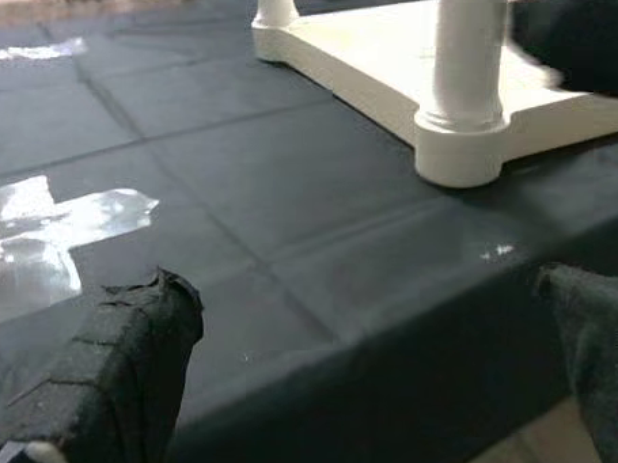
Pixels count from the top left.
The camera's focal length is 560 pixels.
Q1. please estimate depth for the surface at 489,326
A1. 24.7 cm

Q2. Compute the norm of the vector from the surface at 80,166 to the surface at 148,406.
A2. 34.1 cm

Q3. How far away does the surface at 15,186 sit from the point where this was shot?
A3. 36.3 cm

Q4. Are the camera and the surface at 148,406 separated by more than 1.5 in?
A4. yes

